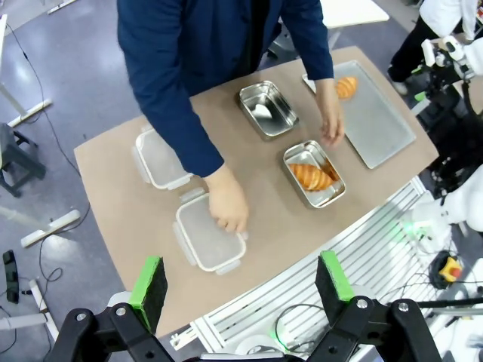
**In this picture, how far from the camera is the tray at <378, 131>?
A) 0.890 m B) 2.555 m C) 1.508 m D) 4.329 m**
A) 0.890 m

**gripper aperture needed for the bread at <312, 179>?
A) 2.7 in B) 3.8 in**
A) 2.7 in

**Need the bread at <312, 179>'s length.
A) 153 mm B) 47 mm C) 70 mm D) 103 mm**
D) 103 mm

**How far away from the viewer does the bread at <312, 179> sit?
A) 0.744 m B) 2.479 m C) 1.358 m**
A) 0.744 m

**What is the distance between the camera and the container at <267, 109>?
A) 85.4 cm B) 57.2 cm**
A) 85.4 cm

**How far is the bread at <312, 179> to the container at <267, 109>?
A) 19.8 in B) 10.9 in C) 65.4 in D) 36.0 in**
B) 10.9 in

